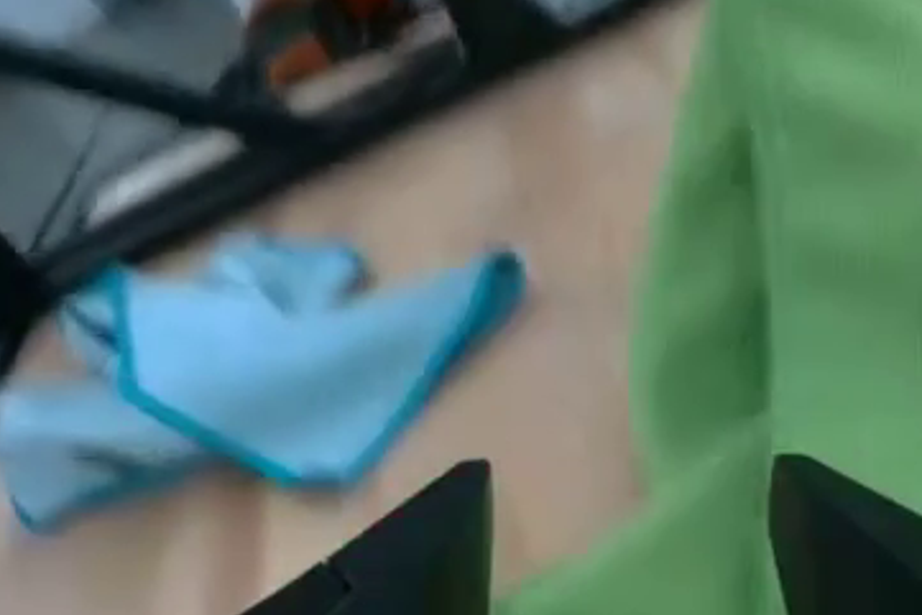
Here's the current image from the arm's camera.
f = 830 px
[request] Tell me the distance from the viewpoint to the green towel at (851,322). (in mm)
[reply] It's about 215 millimetres away.
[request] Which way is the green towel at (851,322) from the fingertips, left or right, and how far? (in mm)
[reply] For the green towel at (851,322): 67 millimetres to the right.
